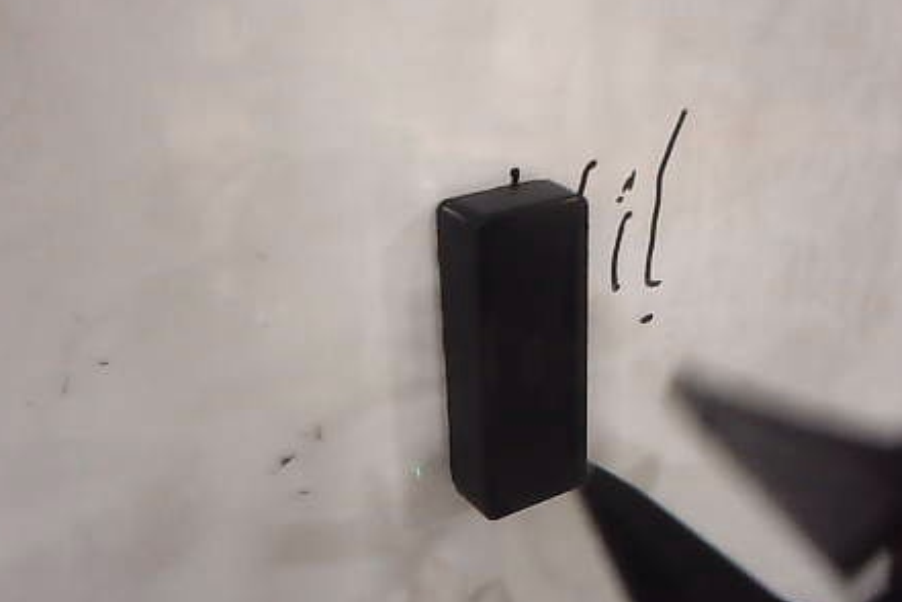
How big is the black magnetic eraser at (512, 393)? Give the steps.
Real span ≈ 12.7 cm
Opposite edges: (512, 185), (512, 510)
Span in pixels = 510 − 185 = 325 px
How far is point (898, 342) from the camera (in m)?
0.501
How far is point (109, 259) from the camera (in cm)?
27.8
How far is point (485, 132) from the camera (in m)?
0.329
